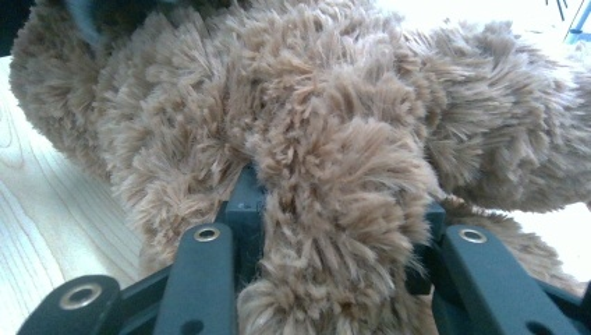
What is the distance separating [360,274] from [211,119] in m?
0.057

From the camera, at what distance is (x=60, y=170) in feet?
0.698

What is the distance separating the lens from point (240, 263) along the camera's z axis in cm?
7.4

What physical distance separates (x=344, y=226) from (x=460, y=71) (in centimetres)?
5.6

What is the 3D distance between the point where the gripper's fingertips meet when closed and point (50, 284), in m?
0.141

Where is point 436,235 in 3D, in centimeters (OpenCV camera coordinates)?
(3.4, 1.6, 7.1)

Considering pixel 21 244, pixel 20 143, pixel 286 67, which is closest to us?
pixel 286 67

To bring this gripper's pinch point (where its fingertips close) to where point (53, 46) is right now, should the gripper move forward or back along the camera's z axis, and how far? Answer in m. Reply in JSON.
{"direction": "forward", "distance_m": 0.027}

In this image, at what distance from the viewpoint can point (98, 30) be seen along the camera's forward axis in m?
0.123

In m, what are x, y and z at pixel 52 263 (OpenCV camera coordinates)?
(-0.125, 0.049, 0.155)

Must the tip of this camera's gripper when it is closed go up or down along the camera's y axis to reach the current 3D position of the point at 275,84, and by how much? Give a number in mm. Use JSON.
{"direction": "up", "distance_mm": 28}

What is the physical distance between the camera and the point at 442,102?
0.083 m

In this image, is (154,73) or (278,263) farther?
(154,73)

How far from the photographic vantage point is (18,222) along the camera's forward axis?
0.176 metres

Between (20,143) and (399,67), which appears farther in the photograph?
(20,143)

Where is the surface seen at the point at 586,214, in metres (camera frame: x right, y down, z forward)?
(0.181, 0.029, 0.187)

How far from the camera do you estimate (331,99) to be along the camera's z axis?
0.076 meters

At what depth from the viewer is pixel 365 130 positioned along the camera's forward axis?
0.242ft

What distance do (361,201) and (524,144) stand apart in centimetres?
5.4

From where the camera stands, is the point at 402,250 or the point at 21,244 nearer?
the point at 402,250

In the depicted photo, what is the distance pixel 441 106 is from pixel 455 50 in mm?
19

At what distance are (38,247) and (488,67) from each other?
22.1 cm

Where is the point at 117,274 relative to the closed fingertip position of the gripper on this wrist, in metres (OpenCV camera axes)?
(-0.098, 0.047, 0.038)

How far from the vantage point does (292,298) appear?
0.067 meters

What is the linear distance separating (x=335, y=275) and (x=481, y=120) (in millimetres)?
59

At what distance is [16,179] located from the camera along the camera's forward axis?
0.673 feet

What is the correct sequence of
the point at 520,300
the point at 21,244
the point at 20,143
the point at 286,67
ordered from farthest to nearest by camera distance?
the point at 20,143, the point at 21,244, the point at 286,67, the point at 520,300
